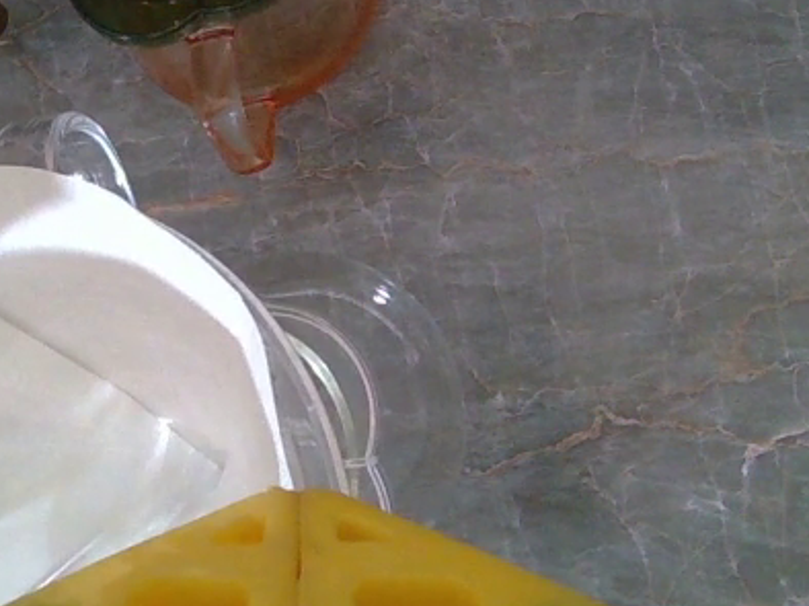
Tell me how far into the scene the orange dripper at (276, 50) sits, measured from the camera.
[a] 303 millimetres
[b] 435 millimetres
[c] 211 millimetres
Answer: a
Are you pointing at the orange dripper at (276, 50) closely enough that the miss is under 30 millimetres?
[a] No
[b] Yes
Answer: b
